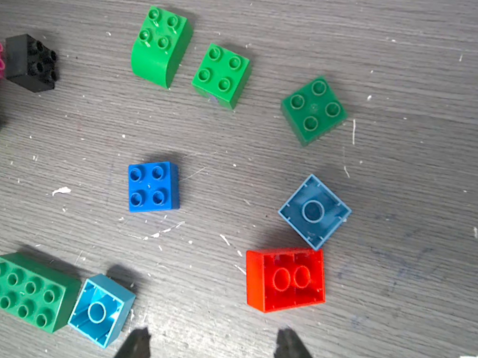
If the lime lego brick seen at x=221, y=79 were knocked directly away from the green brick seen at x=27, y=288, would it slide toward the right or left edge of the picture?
right
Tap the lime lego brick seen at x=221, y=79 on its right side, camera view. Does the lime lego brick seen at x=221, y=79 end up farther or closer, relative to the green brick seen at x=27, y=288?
closer
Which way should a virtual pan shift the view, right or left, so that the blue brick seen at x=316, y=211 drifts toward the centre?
right
